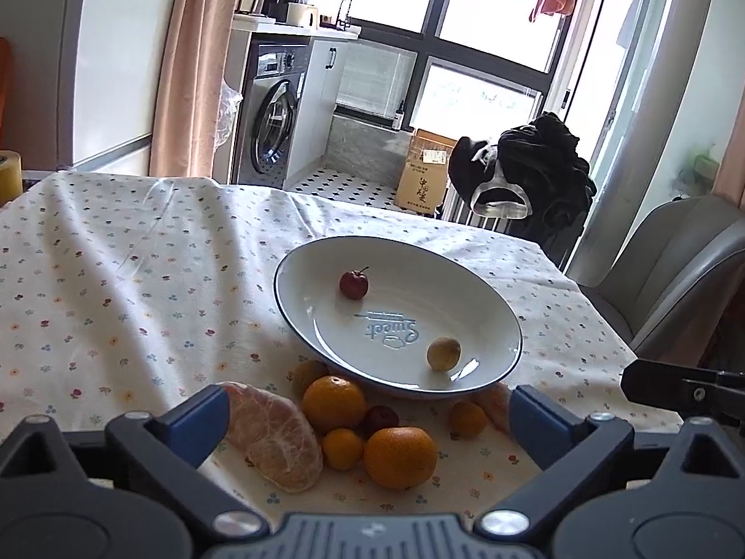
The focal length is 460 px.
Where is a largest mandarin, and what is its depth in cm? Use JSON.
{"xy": [400, 457], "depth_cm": 24.7}
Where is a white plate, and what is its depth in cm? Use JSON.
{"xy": [315, 265], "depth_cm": 40.9}
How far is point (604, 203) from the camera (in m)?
1.311
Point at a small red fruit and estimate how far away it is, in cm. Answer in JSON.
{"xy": [354, 283], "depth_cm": 41.2}
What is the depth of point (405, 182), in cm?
265.4
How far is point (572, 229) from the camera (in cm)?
134.6
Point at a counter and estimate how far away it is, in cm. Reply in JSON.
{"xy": [284, 29], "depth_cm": 162.8}
